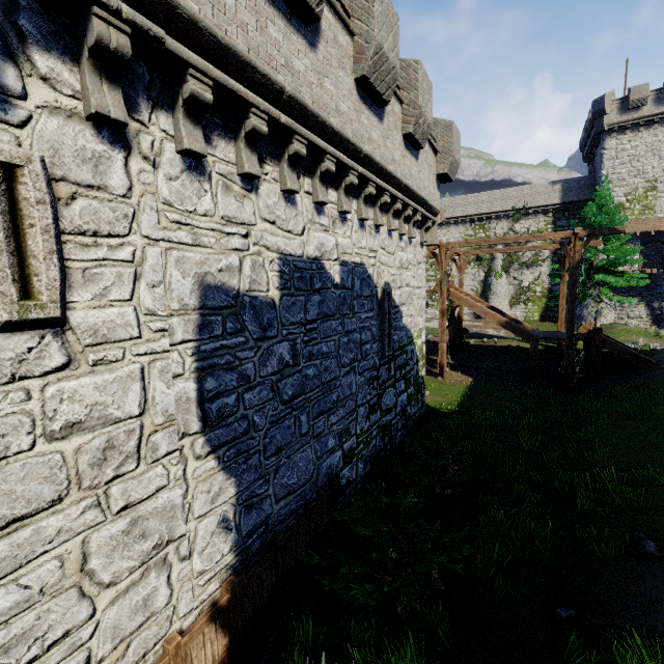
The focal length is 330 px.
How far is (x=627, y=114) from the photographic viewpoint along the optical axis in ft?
105

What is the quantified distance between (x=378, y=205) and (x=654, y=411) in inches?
486

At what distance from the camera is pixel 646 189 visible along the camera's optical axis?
3238cm

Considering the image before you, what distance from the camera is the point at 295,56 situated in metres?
5.22

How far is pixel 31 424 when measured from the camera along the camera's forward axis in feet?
9.80

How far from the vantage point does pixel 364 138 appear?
7422 mm

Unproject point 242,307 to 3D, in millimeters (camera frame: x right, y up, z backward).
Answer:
(-1393, 378, -5152)

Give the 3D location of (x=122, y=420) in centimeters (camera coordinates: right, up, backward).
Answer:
(-231, -98, -366)

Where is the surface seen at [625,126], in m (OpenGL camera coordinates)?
(28.72, 20.18, -32.53)

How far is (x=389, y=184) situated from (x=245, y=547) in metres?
8.92

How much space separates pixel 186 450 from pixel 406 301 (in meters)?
9.17

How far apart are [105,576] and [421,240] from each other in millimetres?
12746

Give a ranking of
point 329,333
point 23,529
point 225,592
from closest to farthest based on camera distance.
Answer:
point 23,529
point 225,592
point 329,333

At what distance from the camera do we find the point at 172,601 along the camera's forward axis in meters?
4.28

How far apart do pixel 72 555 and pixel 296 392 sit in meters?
3.82

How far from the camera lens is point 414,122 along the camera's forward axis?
9.23 m

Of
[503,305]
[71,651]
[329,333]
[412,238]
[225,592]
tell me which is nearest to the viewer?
[71,651]

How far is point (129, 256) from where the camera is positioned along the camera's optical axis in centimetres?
365

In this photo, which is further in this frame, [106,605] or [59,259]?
[106,605]

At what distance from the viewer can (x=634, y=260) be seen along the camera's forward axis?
2055 centimetres

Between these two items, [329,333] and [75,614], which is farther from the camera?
[329,333]

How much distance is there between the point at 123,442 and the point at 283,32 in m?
6.06

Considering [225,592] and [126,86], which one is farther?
[225,592]
